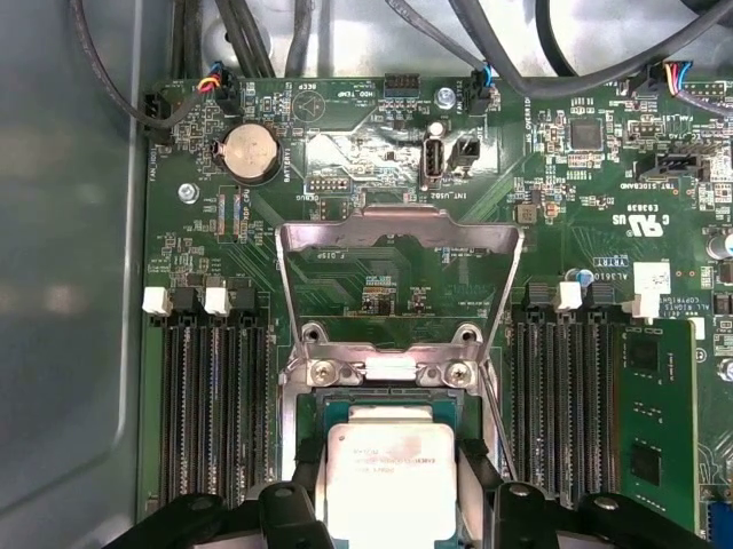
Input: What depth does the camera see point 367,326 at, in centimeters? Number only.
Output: 16.3
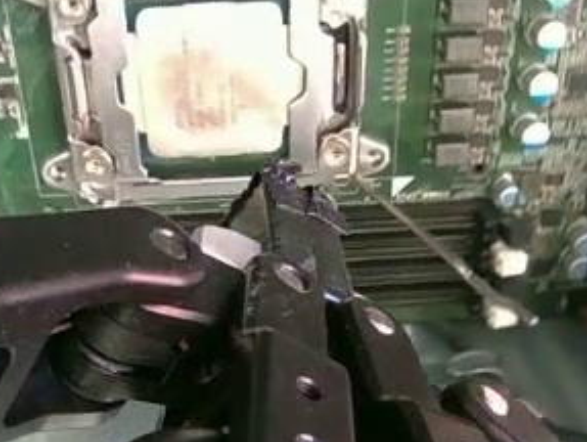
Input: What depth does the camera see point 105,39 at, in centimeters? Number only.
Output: 21.3
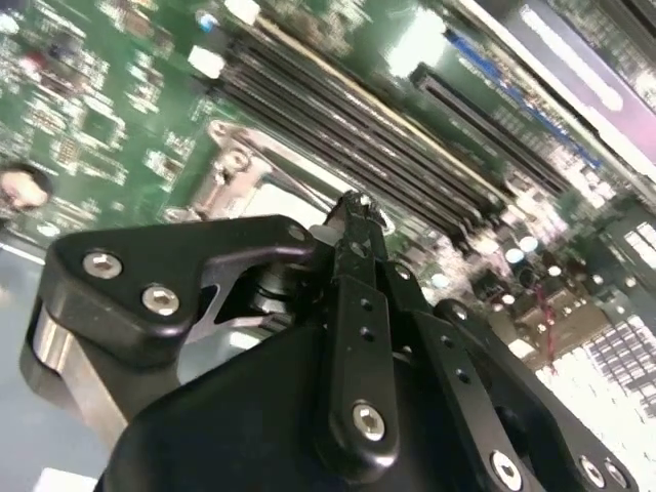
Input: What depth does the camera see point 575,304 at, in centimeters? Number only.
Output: 22.4
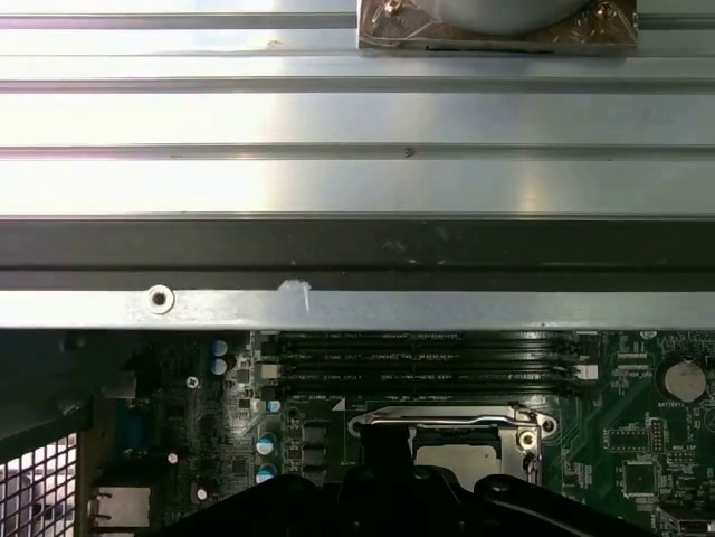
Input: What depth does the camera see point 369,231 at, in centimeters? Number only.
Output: 7.4
